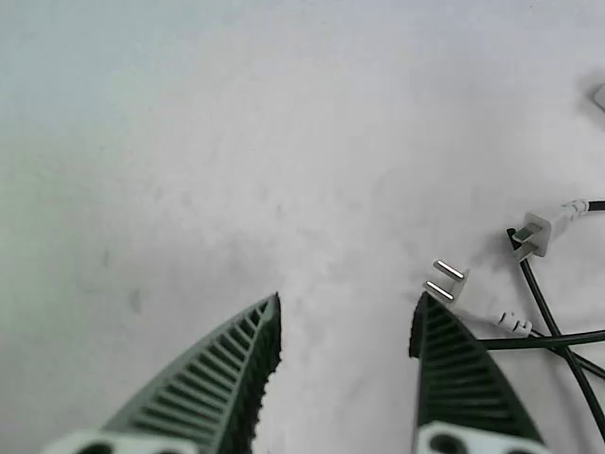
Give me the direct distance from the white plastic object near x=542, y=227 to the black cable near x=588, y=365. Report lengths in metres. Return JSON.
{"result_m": 0.069}
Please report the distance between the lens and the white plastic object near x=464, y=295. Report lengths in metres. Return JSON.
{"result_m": 0.206}
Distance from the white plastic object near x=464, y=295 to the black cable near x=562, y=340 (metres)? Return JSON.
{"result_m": 0.049}
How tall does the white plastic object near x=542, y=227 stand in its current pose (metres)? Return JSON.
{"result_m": 0.015}
